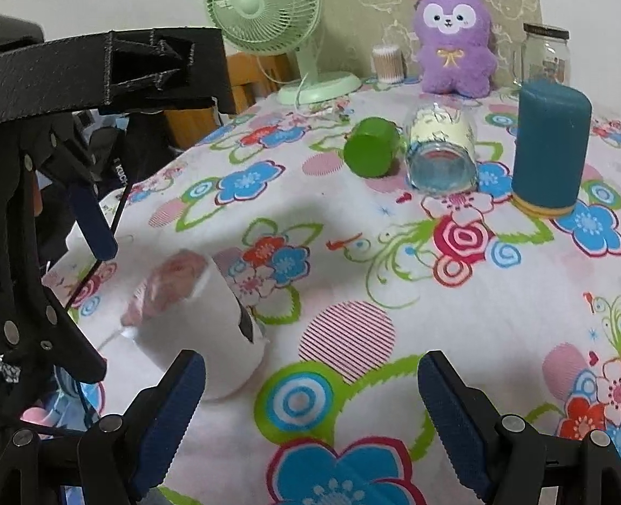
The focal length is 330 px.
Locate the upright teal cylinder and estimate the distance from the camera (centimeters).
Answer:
(551, 148), 19.4 centimeters

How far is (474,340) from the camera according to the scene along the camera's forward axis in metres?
0.176

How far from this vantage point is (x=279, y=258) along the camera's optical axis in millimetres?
271

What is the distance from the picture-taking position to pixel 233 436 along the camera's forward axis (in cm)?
16.7

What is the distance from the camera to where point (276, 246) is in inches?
11.16

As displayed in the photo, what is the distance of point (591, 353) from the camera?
14.2 cm

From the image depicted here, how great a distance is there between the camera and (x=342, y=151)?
0.389 meters

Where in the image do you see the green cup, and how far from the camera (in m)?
[370,153], 0.310 m

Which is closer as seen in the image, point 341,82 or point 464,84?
point 464,84

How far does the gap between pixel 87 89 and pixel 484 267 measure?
242mm

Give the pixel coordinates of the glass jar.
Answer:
[443, 156]

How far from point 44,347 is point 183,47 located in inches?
4.48

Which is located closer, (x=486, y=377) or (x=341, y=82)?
(x=486, y=377)

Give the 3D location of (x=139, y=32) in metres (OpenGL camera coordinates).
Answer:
(-0.050, 0.066, -0.073)

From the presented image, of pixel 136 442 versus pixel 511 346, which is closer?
pixel 136 442

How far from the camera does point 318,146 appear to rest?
41.2 centimetres

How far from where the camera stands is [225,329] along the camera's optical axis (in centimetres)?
16.6

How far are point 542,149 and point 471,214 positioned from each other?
0.084 m

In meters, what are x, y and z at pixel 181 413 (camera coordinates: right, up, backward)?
(-0.040, -0.049, -0.088)

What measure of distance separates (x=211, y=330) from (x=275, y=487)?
90 mm
